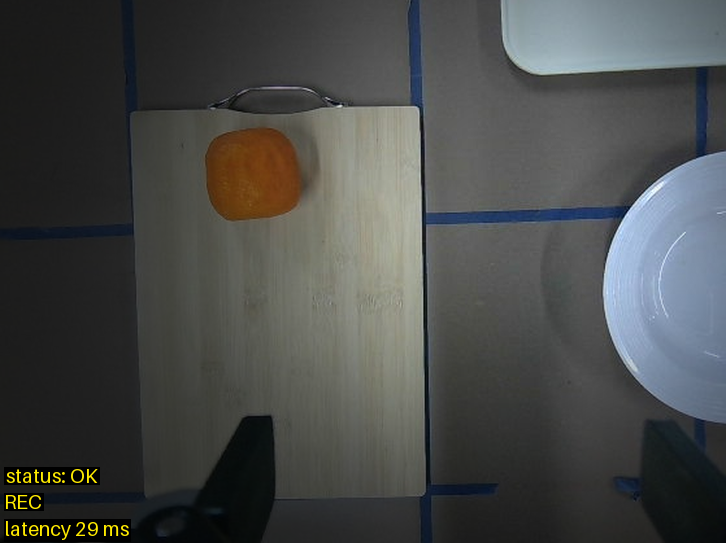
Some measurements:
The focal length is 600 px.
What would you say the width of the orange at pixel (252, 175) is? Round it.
Roughly 0.07 meters.
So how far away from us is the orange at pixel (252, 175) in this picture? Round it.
Roughly 0.43 meters.
